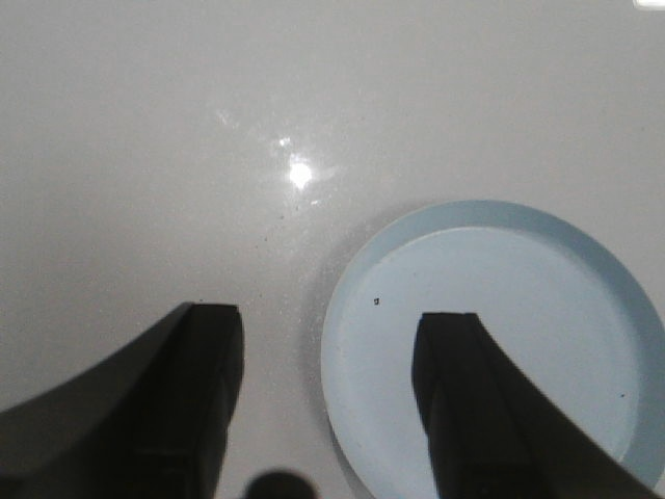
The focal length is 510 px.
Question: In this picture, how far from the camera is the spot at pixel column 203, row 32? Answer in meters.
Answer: Estimated at 0.379 m.

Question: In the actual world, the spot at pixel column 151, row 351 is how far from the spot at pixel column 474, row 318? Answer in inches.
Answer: I get 2.6 in.

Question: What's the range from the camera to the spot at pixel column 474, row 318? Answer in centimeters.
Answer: Roughly 11.1 cm.

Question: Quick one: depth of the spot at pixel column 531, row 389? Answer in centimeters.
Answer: Looks like 8.7 cm.

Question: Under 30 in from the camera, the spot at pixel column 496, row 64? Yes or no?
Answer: Yes.

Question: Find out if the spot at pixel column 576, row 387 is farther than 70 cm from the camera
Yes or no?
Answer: No.

